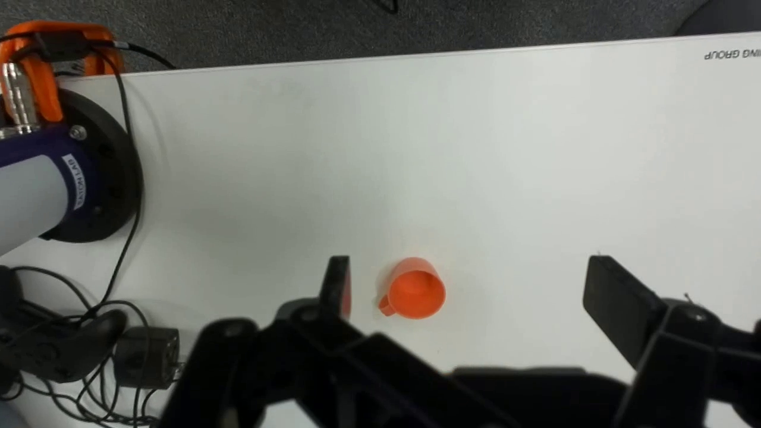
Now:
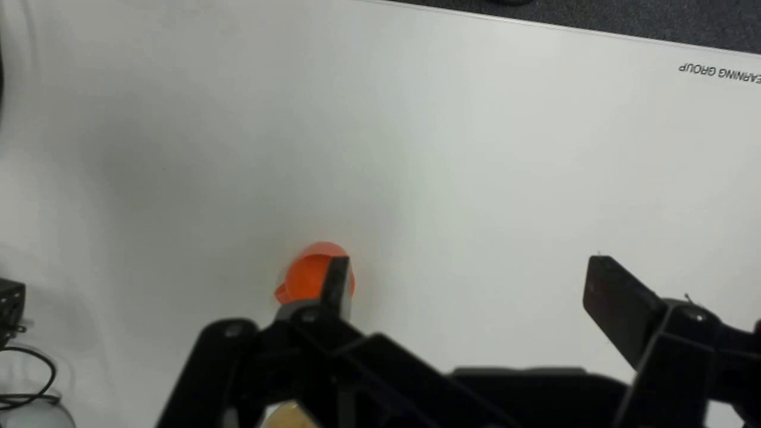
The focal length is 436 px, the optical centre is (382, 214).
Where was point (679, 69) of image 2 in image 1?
[704, 58]
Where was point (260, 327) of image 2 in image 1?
on the gripper
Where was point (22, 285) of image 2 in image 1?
[176, 330]
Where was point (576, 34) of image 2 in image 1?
[606, 48]
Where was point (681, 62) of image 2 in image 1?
[706, 52]
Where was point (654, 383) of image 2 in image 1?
on the gripper
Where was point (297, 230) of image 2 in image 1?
[388, 251]
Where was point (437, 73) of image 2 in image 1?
[488, 104]
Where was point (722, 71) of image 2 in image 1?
[745, 52]
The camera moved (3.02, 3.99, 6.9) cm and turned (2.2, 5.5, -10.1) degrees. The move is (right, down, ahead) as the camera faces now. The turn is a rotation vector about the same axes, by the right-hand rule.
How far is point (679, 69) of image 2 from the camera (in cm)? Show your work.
In image 1: (704, 58)
Lens distortion: small
Without the rotation = (704, 58) rotated by (-2.2, -5.5, 10.1) degrees = (660, 137)
Disparity in y = 137 - 69 = 68 px
Pixels from centre = 137 - 214 = -77 px
Depth = (focal length * move down - pixels from centre * move ahead) / disparity = (436 * 3.99 - (-77) * 6.9) / 68 = (1739.64 - (-531.3)) / 68 = 2270.94 / 68 = 33.4 cm
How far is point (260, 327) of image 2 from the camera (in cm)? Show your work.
In image 1: it moves with the camera, so can't triangulate
Depth by eye: about 42.5 cm
